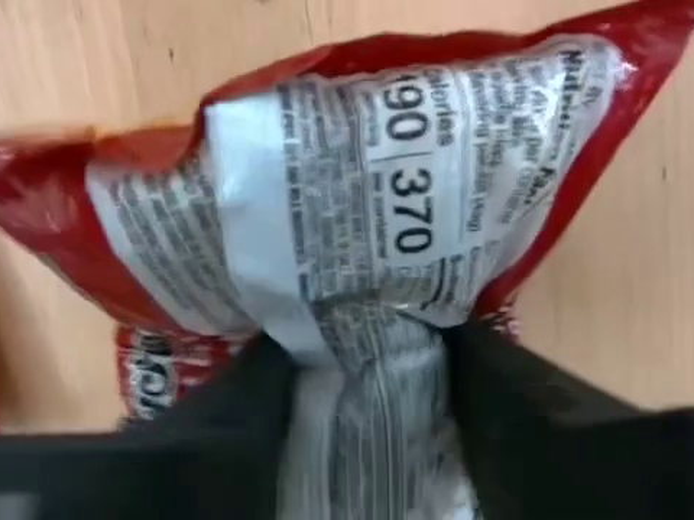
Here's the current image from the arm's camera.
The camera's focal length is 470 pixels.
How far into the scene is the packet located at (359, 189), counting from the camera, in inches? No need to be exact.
about 3 inches
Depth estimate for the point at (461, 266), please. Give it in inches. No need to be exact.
about 3 inches
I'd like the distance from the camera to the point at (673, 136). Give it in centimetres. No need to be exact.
about 11 centimetres
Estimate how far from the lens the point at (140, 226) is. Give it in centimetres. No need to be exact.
about 8 centimetres
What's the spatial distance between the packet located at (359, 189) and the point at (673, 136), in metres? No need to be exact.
about 0.08 metres
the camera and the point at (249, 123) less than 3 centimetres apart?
no
